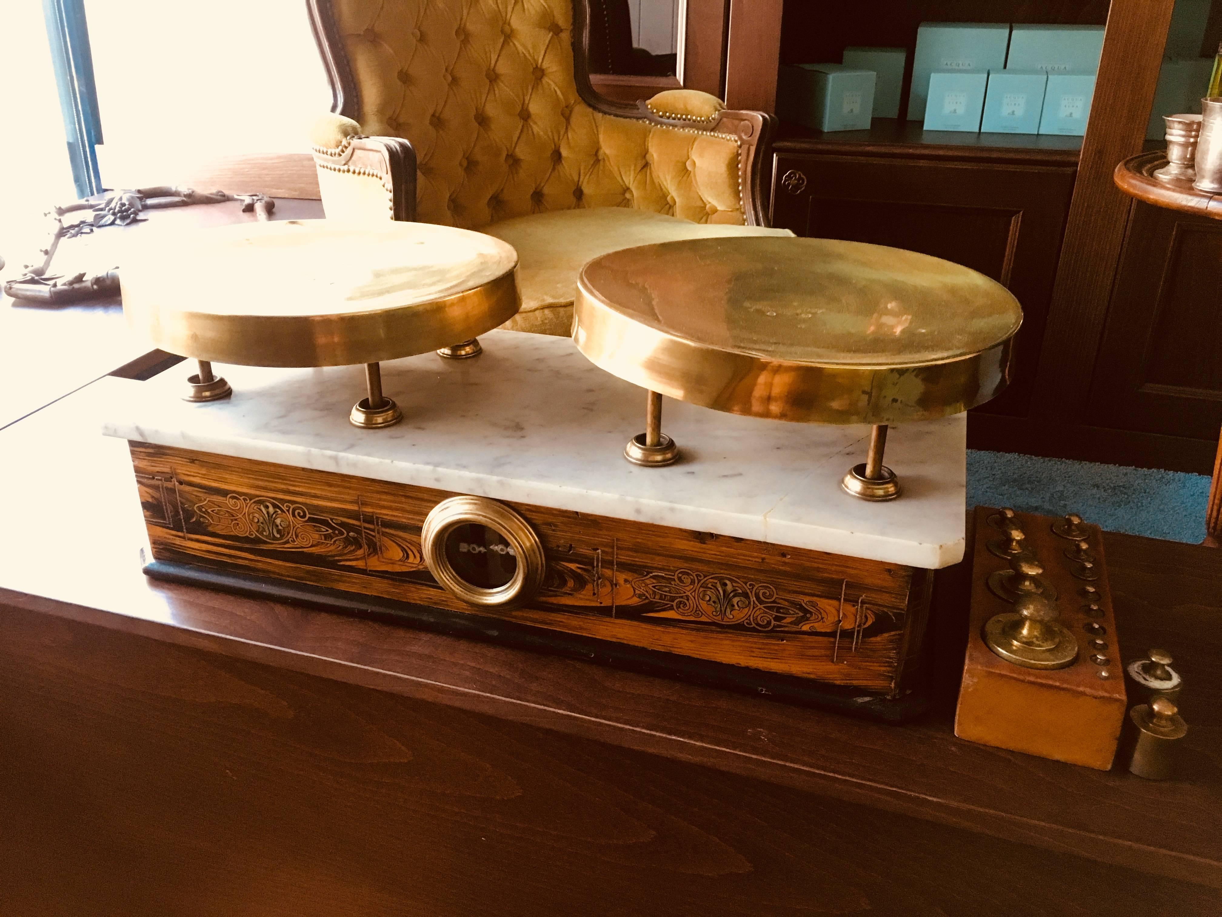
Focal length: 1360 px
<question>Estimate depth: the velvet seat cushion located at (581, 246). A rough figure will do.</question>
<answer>Roughly 156 centimeters.</answer>
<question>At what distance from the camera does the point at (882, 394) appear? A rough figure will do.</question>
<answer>Somewhere near 66 centimeters.</answer>
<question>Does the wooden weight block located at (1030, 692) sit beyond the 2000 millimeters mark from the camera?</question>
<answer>nope</answer>
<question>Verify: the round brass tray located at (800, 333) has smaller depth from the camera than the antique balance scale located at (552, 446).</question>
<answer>yep</answer>
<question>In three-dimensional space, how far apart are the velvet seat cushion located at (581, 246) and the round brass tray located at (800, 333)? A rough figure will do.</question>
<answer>approx 89 centimeters</answer>
